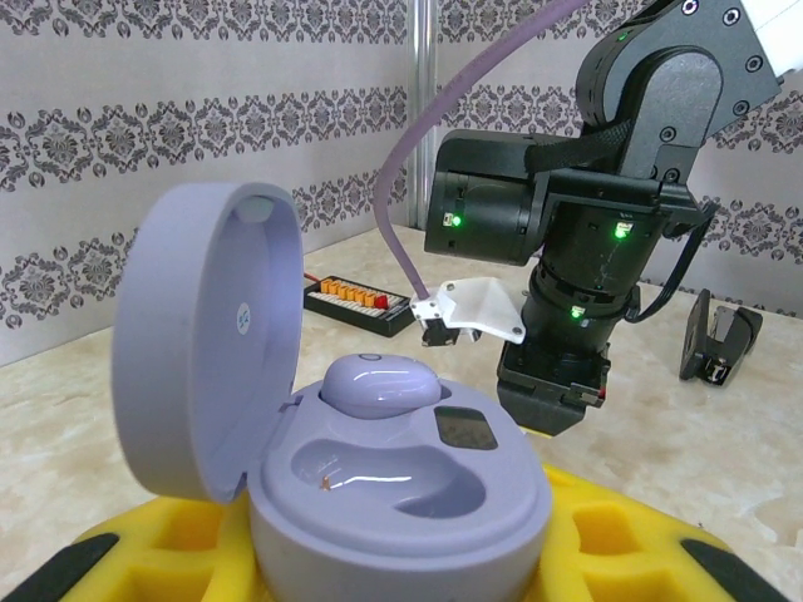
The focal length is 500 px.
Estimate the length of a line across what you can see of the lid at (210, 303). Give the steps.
Real size: about 3.7 cm
Opposite edges: (186, 497), (226, 184)
Size in pixels = sqrt((226 - 186)^2 + (497 - 184)^2) = 316 px
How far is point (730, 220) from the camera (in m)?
0.652
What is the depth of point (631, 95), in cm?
21.5
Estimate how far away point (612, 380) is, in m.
0.463
